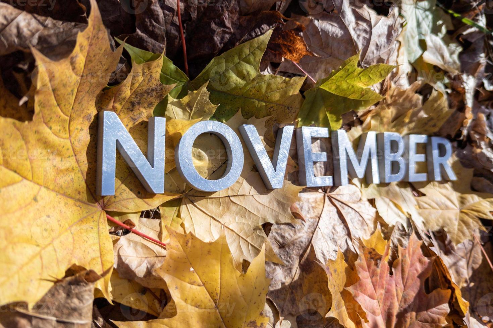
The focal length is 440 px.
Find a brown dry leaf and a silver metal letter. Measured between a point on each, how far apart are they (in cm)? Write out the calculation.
Brown dry leaf: pixel (239, 206), depth ≈ 30.2 cm
Silver metal letter: pixel (129, 153), depth ≈ 26.4 cm
Offset in the image plane ≈ 7.4 cm
Depth offset = 30.2 - 26.4 = 3.8 cm
Straight-line distance = √(offset in the image plane² + depth offset²) = √(7.4² + 3.8²) = 8.3 cm
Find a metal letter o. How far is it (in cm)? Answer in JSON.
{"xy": [230, 150], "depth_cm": 30.0}
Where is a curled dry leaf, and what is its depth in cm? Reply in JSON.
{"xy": [325, 244], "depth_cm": 33.6}
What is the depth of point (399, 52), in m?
0.40
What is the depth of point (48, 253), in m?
0.23
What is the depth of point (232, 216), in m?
0.30
